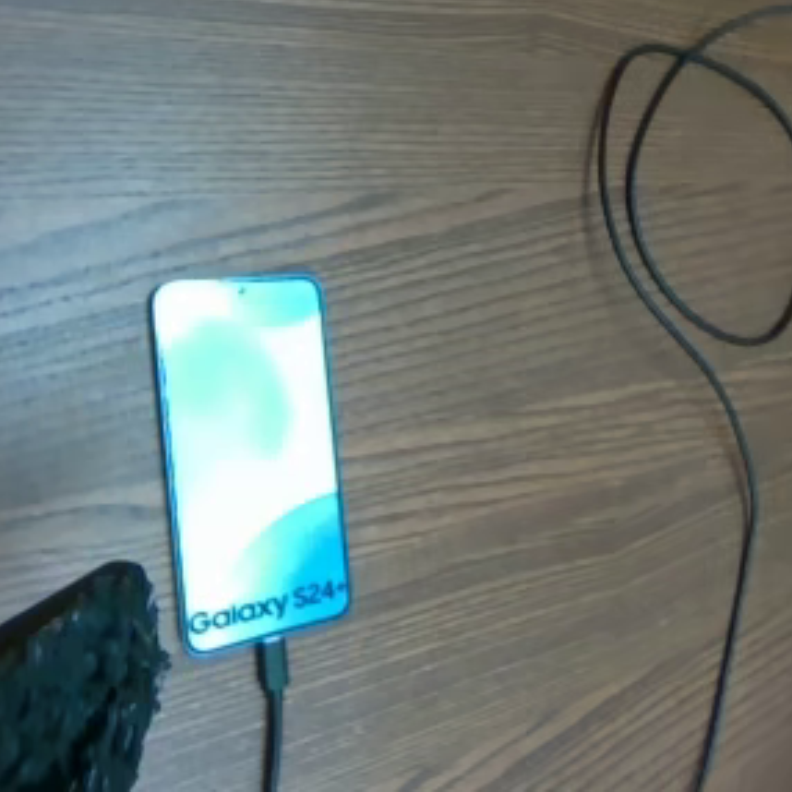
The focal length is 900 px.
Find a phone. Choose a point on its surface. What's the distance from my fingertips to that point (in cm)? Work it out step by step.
Where the fingertips would meet: pixel (519, 614), depth ≈ 9.5 cm
Phone: pixel (239, 336), depth ≈ 39.8 cm
Forward = object depth − fingertip depth = 39.8 − 9.5 = 30.3 cm
Right of the fingertips ≈ -12.7 cm
Down from the fingertips ≈ -1.6 cm
Total distance = √(forward² + right² + down²) = √(30.3² + (-12.7)² + (-1.6)²) = 32.9 cm
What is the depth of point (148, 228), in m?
0.39
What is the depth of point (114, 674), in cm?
8.6
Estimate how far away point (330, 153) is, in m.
0.44
